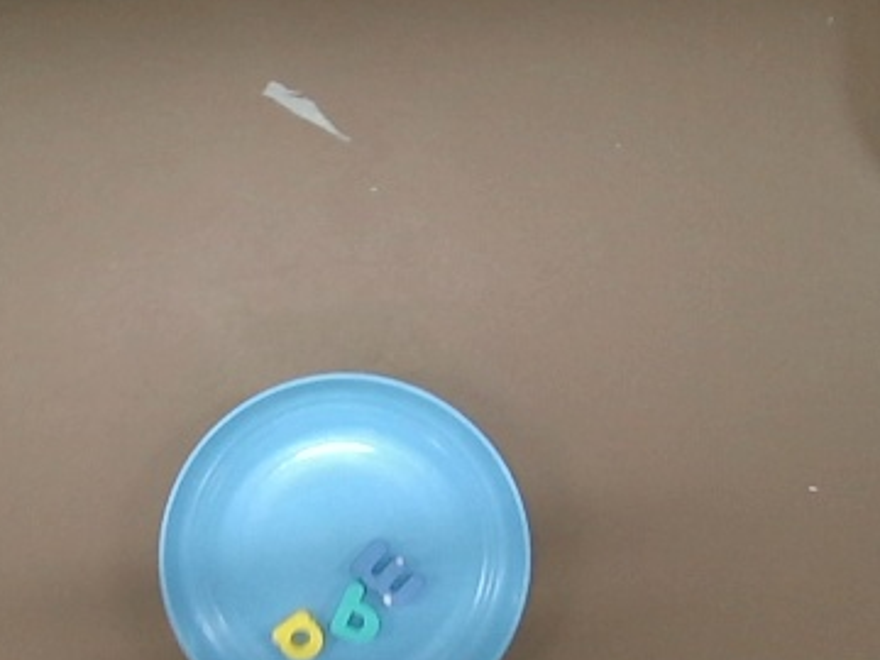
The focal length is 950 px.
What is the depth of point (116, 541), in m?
0.531
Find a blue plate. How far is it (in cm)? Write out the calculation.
Pixel: (326, 468)
Opposite edges: (160, 558), (529, 558)
Size in the image = 529 - 160 = 369 px
Physical size ≈ 19.7 cm
Distance = focal length * physical size / size in the image = 950 * 19.7 / 369 = 50.7 cm
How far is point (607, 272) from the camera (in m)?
0.525
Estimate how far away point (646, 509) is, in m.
0.529
